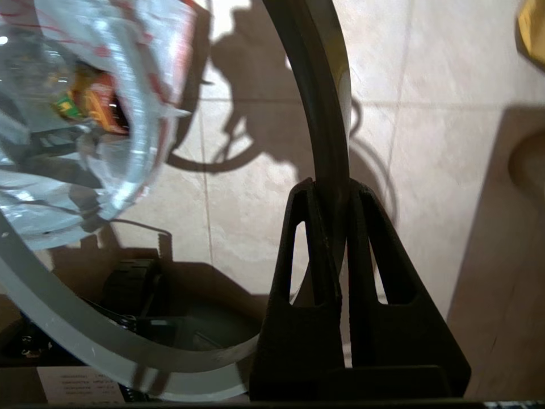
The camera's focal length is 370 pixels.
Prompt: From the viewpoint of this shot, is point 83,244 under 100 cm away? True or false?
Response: True

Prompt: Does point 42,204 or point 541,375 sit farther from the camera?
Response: Point 541,375

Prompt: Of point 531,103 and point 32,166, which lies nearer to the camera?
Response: Point 32,166

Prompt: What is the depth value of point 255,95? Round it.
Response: ~55 cm

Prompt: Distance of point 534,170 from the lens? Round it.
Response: ~54 cm

